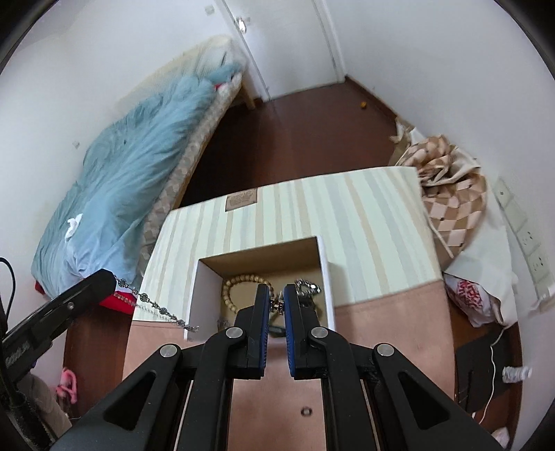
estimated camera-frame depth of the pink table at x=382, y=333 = 22 cm
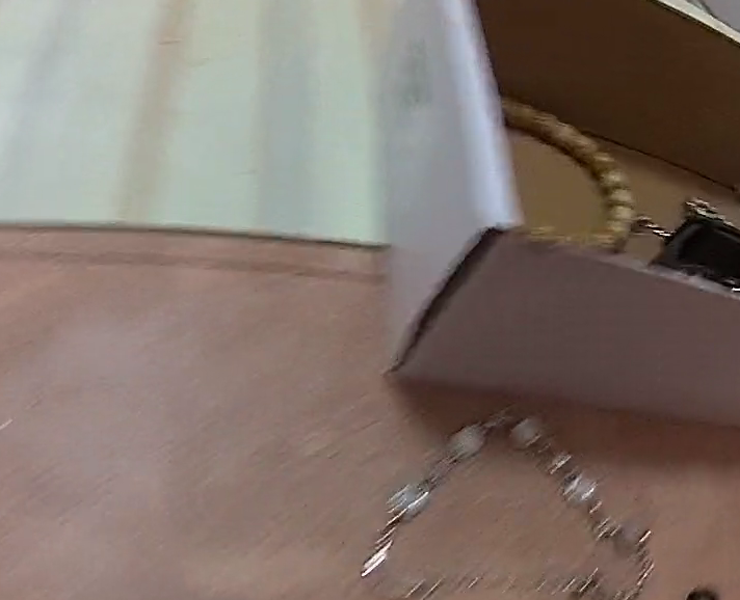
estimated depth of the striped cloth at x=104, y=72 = 20 cm
